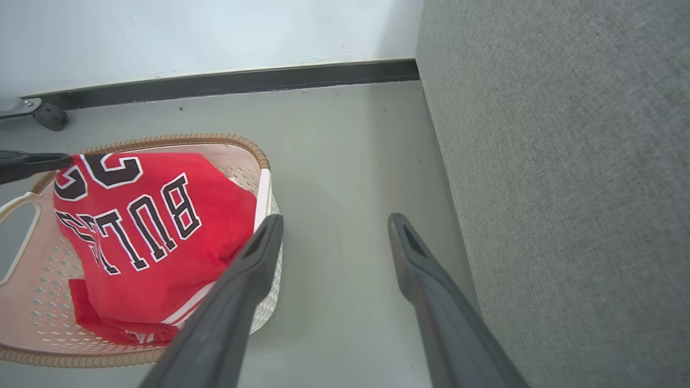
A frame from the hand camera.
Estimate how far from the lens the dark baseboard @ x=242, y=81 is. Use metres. Approx. 0.544 metres
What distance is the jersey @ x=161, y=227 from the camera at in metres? Approx. 0.248 metres
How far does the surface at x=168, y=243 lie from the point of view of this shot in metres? Approx. 0.252 metres
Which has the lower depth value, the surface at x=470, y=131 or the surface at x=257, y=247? The surface at x=257, y=247
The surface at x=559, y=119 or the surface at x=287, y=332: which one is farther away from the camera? The surface at x=287, y=332
